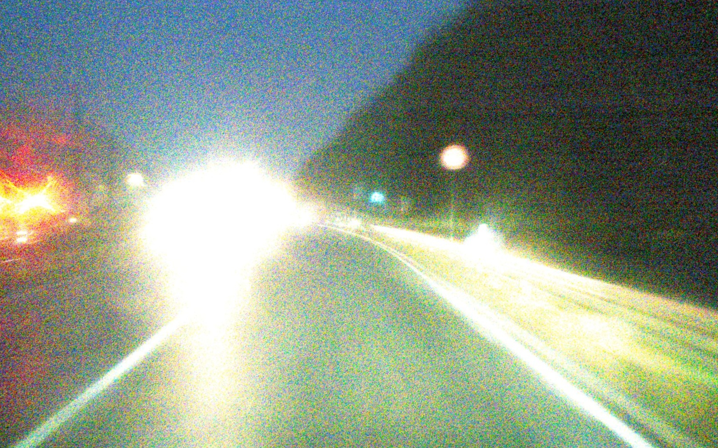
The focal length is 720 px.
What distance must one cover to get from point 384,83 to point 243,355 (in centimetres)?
1259

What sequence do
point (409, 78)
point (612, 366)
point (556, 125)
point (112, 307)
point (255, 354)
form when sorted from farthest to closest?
point (556, 125) > point (409, 78) > point (112, 307) > point (255, 354) > point (612, 366)

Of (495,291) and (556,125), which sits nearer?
(495,291)

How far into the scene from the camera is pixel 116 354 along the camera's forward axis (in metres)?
7.39

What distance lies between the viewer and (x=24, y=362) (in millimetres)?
7468

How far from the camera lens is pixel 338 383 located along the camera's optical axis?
6535 millimetres

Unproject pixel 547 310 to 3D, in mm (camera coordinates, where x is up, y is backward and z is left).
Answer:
(-1106, -9532, -2516)

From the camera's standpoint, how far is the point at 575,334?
25.6 feet

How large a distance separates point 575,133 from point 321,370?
17.3 meters

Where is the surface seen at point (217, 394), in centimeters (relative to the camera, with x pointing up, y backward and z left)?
(-143, -630, 124)

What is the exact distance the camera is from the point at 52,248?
1756 centimetres

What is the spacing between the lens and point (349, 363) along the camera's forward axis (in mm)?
7391

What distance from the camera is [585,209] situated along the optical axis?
2215 cm

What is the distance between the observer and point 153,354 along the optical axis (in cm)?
780

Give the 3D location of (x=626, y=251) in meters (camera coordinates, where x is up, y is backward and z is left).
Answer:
(-0.52, -14.34, -5.39)

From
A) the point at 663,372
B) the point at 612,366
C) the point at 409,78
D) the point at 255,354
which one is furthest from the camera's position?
the point at 409,78

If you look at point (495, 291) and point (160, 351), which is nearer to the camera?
point (160, 351)

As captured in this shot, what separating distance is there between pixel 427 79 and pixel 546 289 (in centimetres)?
997

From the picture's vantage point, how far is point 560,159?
74.7 feet

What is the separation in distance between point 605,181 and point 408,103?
729cm

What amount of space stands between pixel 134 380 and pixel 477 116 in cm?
1403

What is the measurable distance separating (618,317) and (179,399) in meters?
4.58

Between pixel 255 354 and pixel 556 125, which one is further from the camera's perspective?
pixel 556 125
